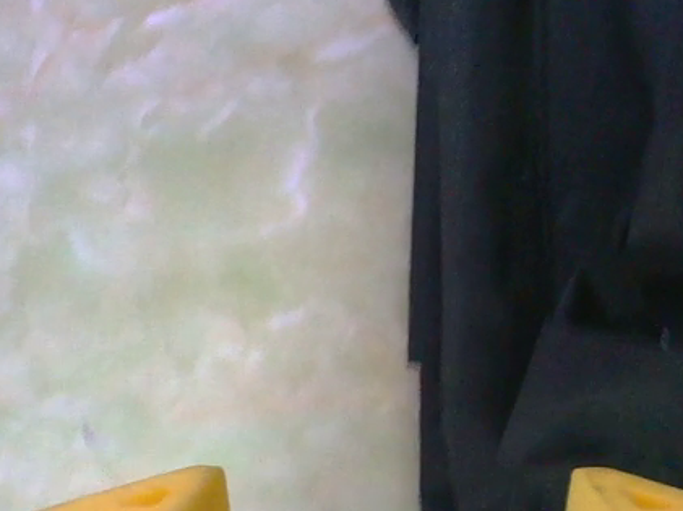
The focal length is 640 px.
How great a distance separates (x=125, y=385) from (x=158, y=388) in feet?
0.041

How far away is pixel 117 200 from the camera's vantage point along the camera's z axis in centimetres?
24.7

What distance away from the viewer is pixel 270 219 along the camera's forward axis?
237 mm

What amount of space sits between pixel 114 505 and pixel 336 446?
15.4 cm

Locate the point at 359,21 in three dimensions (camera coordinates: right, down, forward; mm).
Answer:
(7, -87, 238)

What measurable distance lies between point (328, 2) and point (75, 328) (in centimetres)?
15.5

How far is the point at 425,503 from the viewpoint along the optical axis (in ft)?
0.692

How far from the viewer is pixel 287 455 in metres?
0.229

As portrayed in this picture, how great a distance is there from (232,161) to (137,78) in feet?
0.166

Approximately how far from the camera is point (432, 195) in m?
0.219

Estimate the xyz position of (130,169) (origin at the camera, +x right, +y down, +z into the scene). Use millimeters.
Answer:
(-79, -32, 247)

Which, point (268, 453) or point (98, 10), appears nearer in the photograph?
point (268, 453)

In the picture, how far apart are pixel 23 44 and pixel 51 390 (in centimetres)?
13.5

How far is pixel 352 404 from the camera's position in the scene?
227 mm

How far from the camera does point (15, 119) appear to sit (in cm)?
25.6

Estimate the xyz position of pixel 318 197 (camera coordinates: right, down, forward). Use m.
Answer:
(-0.008, -0.021, 0.235)

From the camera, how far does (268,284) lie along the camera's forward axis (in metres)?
0.235

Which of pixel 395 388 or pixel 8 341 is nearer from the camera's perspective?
pixel 395 388

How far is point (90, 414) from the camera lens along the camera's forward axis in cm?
24.2

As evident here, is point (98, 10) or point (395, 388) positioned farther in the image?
point (98, 10)

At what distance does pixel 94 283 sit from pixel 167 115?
0.225ft
